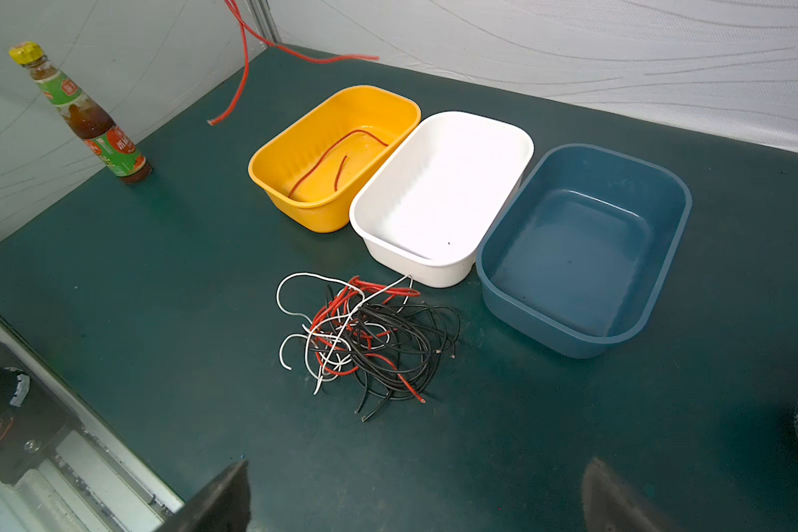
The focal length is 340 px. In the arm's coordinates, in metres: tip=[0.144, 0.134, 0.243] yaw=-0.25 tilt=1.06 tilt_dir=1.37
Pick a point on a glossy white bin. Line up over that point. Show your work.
Glossy white bin: pixel (424, 208)
Where the gripper would land: (441, 514)
Offset right in the image ≈ -0.006 m
Offset up in the image ≈ 0.343 m
Image right, in the arm's axes = (cos(yaw), sin(yaw)) = (cos(-0.25), sin(-0.25)) = (0.969, -0.247)
Image up, in the arm's axes = (-sin(yaw), cos(yaw)) = (0.247, 0.969)
Move = offset right × image right + offset up × image up = -0.006 × (0.969, -0.247) + 0.343 × (0.247, 0.969) = (0.079, 0.334) m
Goal = tip + move = (0.144, 0.134) + (0.079, 0.334) = (0.223, 0.468) m
Distance to move = √(0.079² + 0.334²) = 0.343 m
Lined up before moving (within 0.02 m)? 0.343 ≥ 0.02, so no
